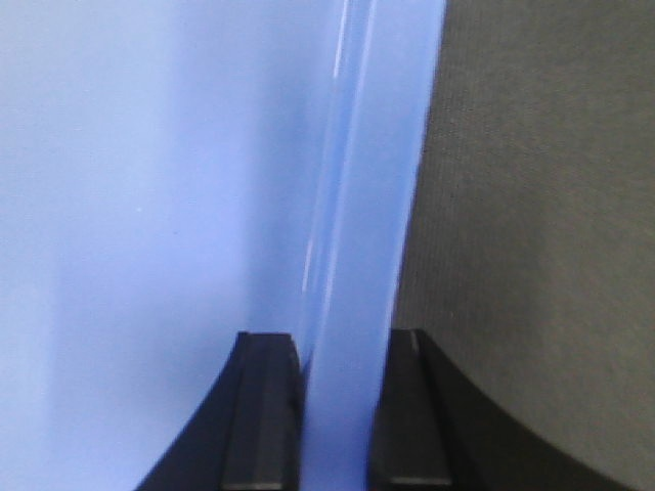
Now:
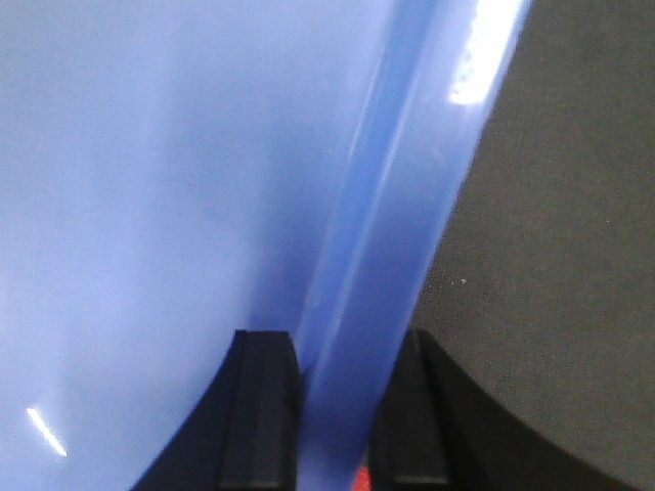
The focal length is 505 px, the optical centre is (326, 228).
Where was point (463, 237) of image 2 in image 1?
[547, 373]
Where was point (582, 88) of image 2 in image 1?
out of view
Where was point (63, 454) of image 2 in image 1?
out of view
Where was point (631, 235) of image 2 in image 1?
out of view
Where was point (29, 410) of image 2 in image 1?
out of view
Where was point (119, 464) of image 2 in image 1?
out of view
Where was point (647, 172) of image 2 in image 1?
out of view
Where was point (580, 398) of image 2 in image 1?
out of view
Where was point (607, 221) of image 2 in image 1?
out of view
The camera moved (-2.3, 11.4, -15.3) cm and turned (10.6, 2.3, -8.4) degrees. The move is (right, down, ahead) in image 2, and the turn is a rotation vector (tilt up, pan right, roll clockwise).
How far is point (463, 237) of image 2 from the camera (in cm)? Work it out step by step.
Same point in image 1: (547, 373)
Lens distortion: small
With the camera's turn undone = (547, 373) rotated by (-10.6, -2.3, 8.4) degrees = (508, 510)
Parallax in y = 510 - 237 = 273 px
Pixels from centre = 510 - 228 = 282 px
Depth = (focal length * move down - pixels from centre * move ahead) / parallax = (505 * 11.4 - 282 * (-15.3)) / 273 = (5757 - (-4314.6)) / 273 = 10071.6 / 273 = 36.9 cm
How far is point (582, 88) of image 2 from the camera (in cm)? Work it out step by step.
Same point in image 1: out of view, so can't triangulate
Estimated depth: about 40.5 cm
